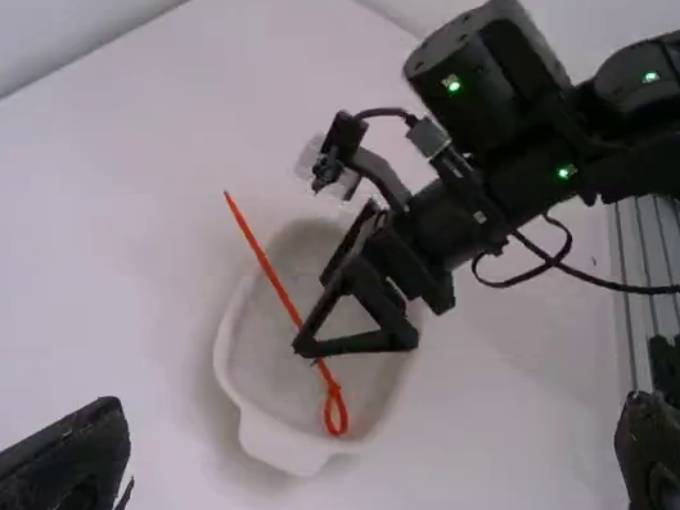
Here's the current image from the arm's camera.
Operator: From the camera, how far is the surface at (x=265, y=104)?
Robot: About 58.8 centimetres.
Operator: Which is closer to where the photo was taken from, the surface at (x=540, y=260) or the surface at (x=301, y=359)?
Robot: The surface at (x=301, y=359) is the nearer one.
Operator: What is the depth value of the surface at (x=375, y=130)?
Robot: Looks like 63.6 centimetres.
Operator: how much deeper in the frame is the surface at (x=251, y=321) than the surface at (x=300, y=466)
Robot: I'd say 8.7 centimetres.
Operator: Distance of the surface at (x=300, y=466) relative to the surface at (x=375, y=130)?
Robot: Close to 43.6 centimetres.
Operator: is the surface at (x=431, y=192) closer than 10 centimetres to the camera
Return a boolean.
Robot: False
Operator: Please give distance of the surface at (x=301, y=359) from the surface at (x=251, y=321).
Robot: Approximately 5.0 centimetres.
